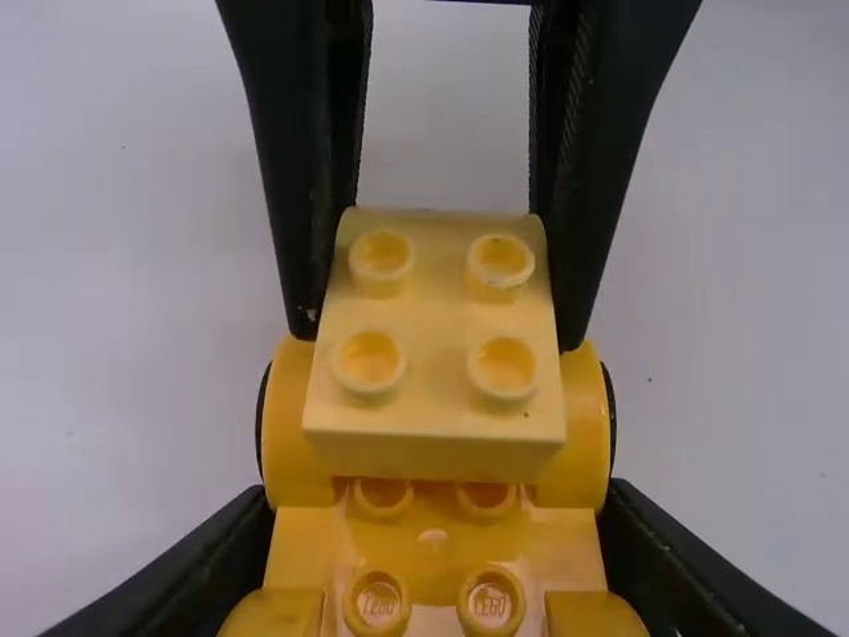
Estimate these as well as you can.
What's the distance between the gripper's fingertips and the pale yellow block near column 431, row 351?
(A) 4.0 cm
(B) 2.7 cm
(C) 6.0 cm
(A) 4.0 cm
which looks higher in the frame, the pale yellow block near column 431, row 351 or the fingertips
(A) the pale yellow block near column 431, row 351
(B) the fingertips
(A) the pale yellow block near column 431, row 351
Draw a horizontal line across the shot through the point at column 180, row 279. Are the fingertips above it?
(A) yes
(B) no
(B) no
